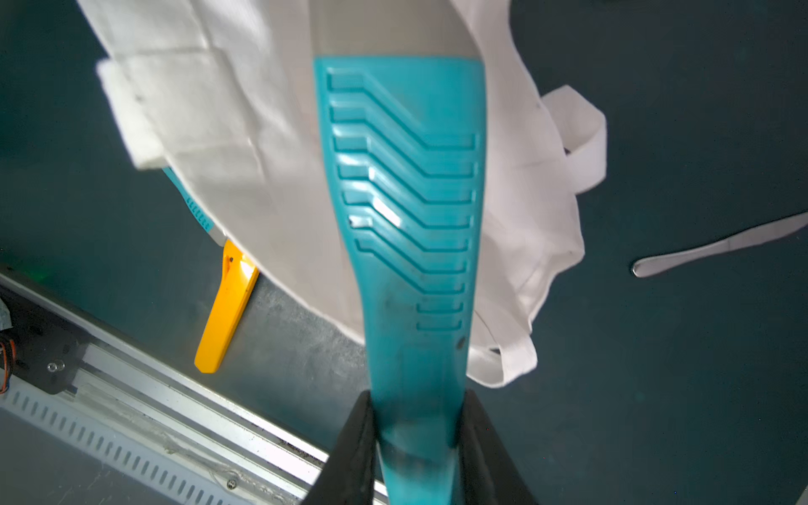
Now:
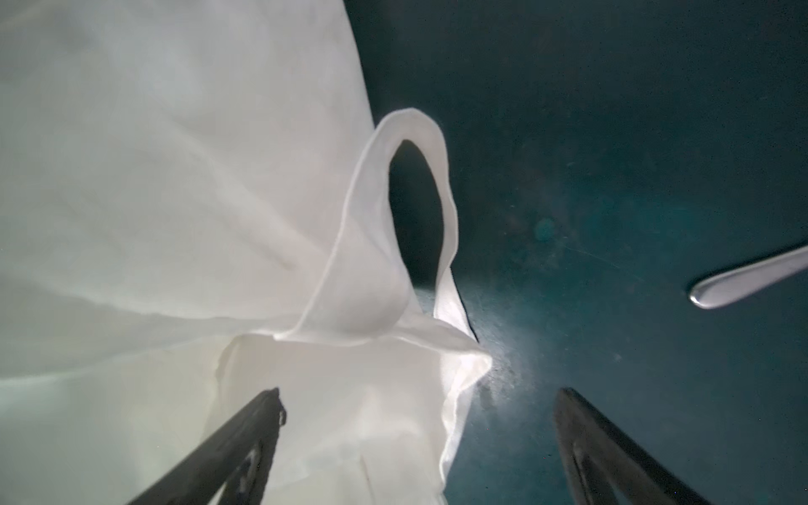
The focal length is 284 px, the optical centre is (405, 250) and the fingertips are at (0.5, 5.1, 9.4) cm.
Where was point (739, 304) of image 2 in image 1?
[656, 276]
